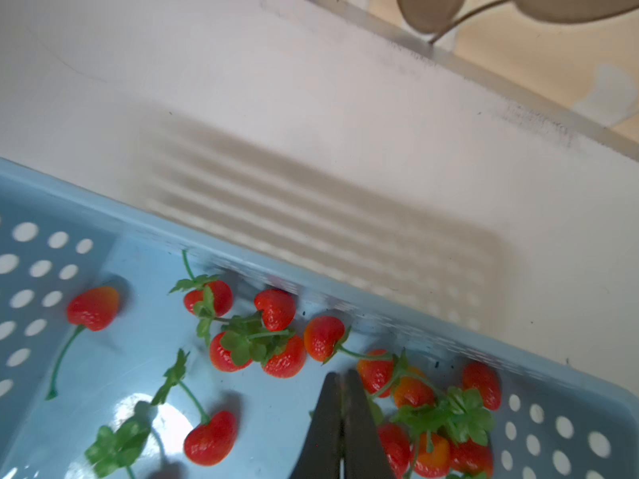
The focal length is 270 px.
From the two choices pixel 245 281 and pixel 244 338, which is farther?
pixel 245 281

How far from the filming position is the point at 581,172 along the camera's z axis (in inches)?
9.00

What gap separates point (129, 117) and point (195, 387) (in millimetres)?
183

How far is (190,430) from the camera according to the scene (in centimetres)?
16.3

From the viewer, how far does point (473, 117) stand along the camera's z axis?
0.231m

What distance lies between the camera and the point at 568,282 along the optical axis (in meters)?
0.204

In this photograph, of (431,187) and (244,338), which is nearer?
(244,338)

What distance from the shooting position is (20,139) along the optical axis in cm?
19.5

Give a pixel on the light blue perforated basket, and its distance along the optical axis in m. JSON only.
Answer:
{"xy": [30, 266], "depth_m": 0.136}

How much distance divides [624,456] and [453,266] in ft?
0.383

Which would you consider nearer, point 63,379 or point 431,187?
point 63,379

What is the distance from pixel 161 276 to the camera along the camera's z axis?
0.179 meters

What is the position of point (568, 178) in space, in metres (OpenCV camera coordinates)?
(0.221, -0.051, 0.226)

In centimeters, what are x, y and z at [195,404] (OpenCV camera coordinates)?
(-7.3, 9.1, 16.5)

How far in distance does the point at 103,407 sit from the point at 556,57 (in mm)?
427

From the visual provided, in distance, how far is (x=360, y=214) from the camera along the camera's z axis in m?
0.202

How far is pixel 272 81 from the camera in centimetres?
22.2

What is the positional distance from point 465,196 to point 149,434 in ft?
0.850
